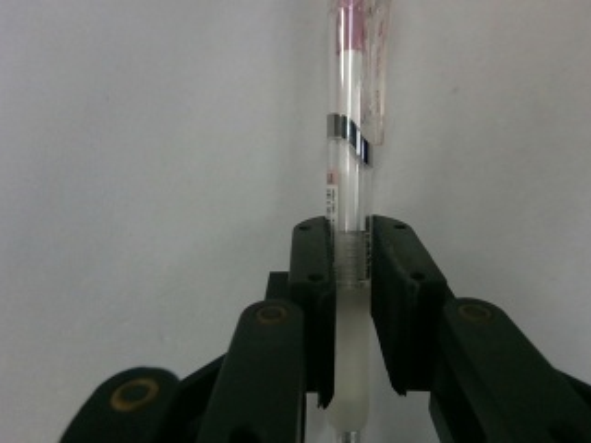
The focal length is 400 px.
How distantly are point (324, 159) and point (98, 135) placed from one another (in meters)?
0.07

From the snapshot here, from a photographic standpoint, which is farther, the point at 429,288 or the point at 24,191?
the point at 24,191

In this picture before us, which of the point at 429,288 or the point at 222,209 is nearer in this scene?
the point at 429,288

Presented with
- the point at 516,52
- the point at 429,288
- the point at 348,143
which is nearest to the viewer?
the point at 429,288

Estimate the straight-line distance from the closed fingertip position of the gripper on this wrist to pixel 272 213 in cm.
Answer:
2.6

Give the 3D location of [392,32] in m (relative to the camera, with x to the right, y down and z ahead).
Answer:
(0.030, -0.058, 0.120)

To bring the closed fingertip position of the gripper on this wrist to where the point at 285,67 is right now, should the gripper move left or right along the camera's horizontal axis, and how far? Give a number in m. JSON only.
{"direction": "left", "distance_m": 0.018}

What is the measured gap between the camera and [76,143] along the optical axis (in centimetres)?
12.2

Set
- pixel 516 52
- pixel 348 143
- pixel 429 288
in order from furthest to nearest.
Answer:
pixel 516 52, pixel 348 143, pixel 429 288

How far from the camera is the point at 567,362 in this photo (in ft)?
0.40

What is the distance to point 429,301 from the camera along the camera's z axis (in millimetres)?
66

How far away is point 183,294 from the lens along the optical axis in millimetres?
123

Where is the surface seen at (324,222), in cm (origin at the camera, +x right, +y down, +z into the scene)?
(0.7, 0.0, 9.5)

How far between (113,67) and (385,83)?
0.267 feet

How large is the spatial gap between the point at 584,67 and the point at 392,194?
72mm

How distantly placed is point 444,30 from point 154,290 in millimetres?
119

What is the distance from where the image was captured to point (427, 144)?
0.12 meters

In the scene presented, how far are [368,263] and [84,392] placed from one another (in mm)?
97

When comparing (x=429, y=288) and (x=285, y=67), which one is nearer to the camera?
(x=429, y=288)

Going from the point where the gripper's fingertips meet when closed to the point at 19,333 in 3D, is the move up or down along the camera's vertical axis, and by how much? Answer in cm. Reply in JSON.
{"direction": "down", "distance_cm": 2.6}

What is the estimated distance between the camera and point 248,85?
0.398ft

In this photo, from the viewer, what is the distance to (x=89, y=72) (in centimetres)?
12.2

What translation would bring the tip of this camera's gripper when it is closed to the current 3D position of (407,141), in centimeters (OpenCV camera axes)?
(1.9, -3.2, 0.8)

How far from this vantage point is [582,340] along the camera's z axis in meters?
0.12

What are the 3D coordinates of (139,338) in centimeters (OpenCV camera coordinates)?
(-4.7, 3.6, 12.4)

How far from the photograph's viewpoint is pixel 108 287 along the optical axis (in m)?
0.12
